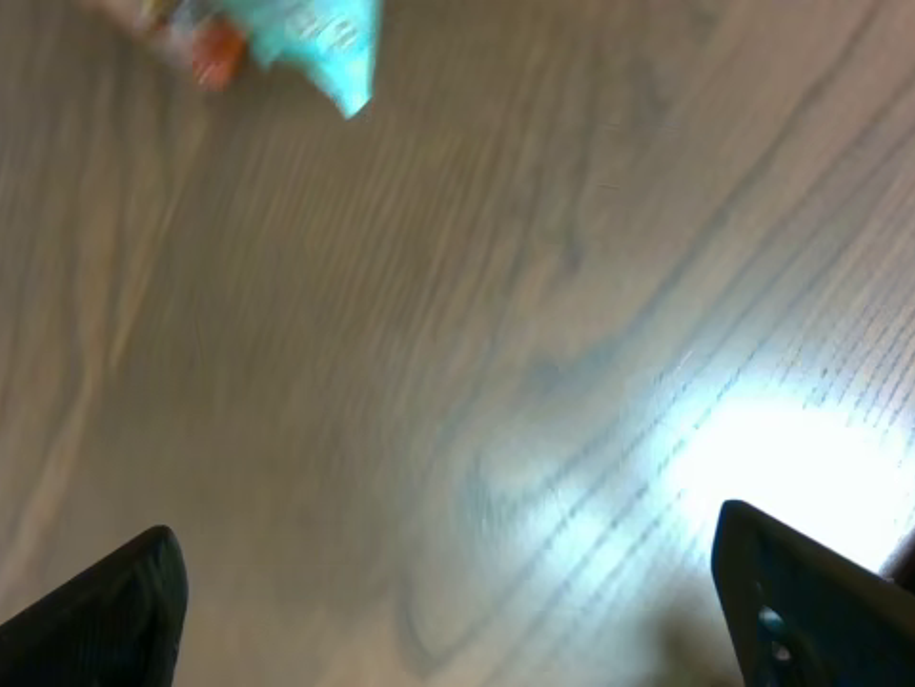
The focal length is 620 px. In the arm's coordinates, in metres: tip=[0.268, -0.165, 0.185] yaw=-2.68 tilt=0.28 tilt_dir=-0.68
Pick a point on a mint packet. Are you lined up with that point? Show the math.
Mint packet: at (315, 35)
Spot straight below the gripper: (483, 342)
Offset right in the picture: about -0.066 m
Offset up in the picture: about 0.124 m
Picture right, in the arm's axes = (cos(yaw), sin(yaw)) = (cos(-2.68), sin(-2.68)) = (-0.895, -0.445)
Picture up, in the arm's axes = (-sin(yaw), cos(yaw)) = (0.445, -0.895)
Move = offset right * picture right + offset up * picture up = -0.066 * (-0.895, -0.445) + 0.124 * (0.445, -0.895) = (0.114, -0.082) m
Target = tip + move = (0.268, -0.165) + (0.114, -0.082) = (0.382, -0.247) m
Length of the move = sqrt(0.114^2 + (-0.082)^2) = 0.140 m
Lined up (within 0.02 m)? 0.140 >= 0.02, so no
